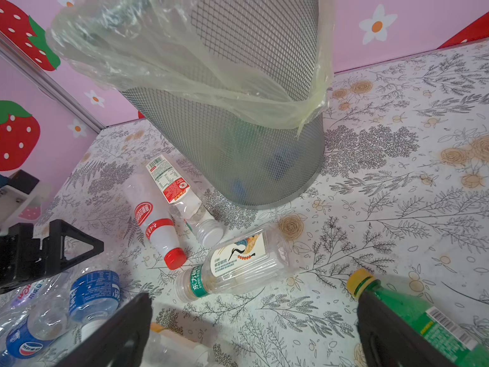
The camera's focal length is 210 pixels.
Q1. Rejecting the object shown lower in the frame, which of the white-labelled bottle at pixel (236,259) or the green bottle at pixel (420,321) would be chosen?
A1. The white-labelled bottle

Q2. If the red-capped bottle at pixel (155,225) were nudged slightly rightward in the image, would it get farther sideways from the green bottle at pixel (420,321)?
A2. No

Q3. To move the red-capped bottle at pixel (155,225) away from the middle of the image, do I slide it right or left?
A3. Left

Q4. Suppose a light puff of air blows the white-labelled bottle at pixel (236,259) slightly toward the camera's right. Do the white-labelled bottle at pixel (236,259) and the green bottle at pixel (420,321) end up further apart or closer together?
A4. Closer together

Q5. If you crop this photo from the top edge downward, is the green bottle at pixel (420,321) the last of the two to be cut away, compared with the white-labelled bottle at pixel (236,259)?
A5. Yes

